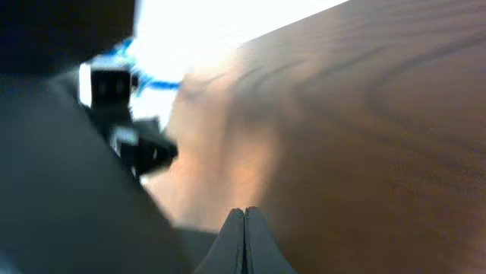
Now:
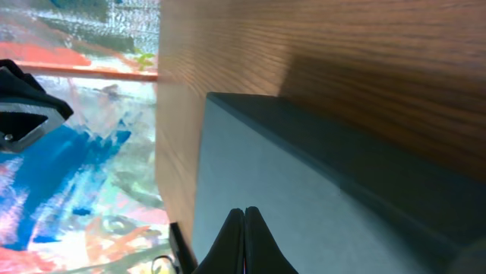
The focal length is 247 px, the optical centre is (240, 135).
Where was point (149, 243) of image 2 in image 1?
out of view
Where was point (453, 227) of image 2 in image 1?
on the gripper
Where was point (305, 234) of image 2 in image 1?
out of view
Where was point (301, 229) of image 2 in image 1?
out of view
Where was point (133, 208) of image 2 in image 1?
out of view
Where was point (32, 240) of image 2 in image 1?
out of view
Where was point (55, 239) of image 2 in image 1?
out of view
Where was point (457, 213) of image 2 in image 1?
on the gripper
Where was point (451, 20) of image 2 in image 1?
[359, 237]
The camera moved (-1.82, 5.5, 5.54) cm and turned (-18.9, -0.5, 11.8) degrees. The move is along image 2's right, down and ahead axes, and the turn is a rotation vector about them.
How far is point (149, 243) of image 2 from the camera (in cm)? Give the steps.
Match in image 1: out of view, so can't triangulate
Depth ~ 119.9 cm
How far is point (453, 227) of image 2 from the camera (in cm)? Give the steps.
Match in image 1: it moves with the camera, so can't triangulate
Depth ~ 8.4 cm
